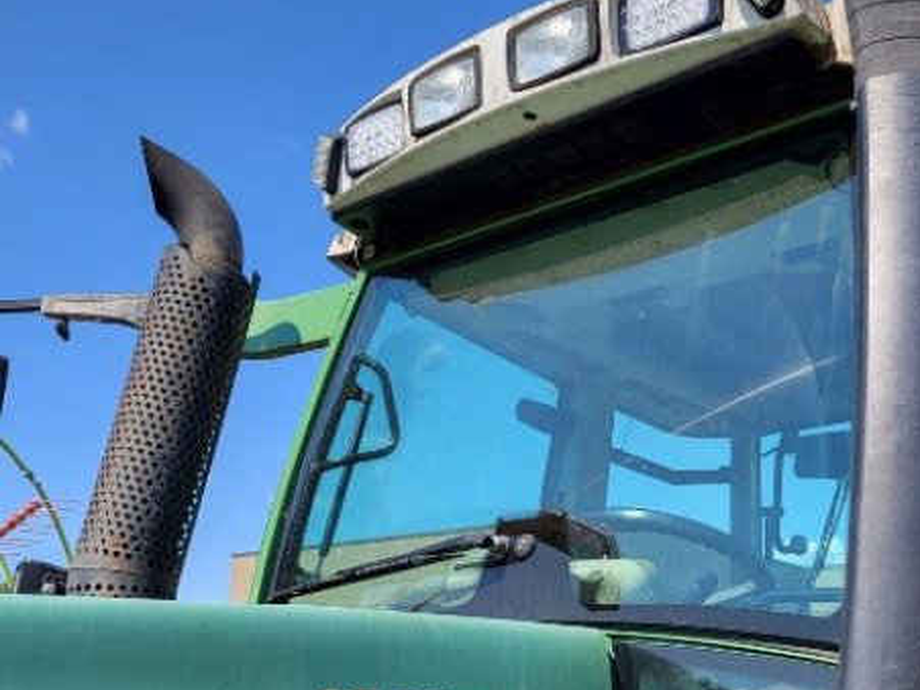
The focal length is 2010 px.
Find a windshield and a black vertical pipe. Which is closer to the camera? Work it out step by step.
Windshield: pixel (604, 415), depth ≈ 346.9 cm
Black vertical pipe: pixel (900, 499), depth ≈ 249.9 cm
Comparison: 249.9 < 346.9
Answer: black vertical pipe
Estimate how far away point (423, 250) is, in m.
3.637
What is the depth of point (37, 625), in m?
2.346
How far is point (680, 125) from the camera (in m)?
3.172
